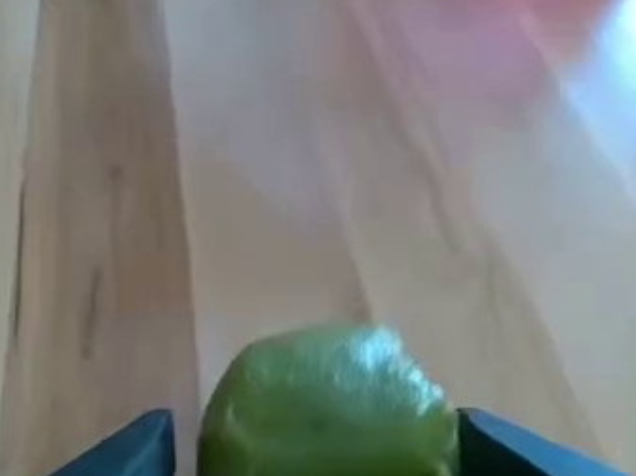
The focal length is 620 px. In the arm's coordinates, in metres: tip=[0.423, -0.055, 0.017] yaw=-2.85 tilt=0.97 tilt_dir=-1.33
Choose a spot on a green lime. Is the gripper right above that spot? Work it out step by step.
Green lime: at (333, 469)
Where the gripper would land: (327, 434)
Gap right in the image ≈ -0.002 m
Gap up in the image ≈ -0.013 m
Image right, in the arm's axes = (cos(yaw), sin(yaw)) = (cos(-2.85), sin(-2.85)) = (-0.958, -0.287)
Image up, in the arm's axes = (-sin(yaw), cos(yaw)) = (0.287, -0.958)
Move = gap right × image right + gap up × image up = -0.002 × (-0.958, -0.287) + (-0.013) × (0.287, -0.958) = (-0.002, 0.013) m
Target = tip + move = (0.423, -0.055) + (-0.002, 0.013) = (0.421, -0.042) m
Distance to move = √((-0.002)² + 0.013²) = 0.013 m
Lined up (within 0.02 m)? 0.013 < 0.02, so yes
